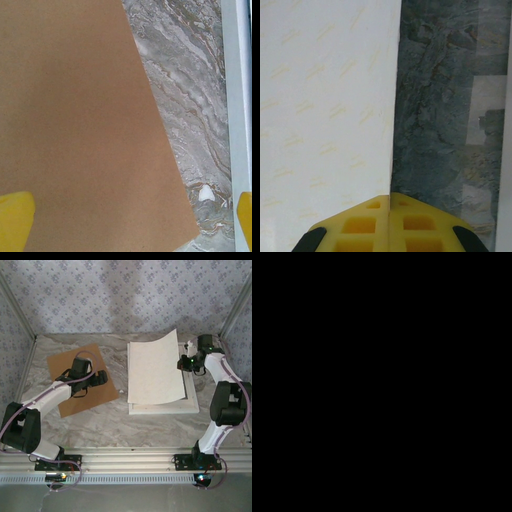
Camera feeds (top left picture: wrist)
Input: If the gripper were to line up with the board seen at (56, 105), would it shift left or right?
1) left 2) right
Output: 1)
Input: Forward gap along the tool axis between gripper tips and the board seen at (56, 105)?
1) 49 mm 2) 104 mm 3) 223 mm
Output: 2)
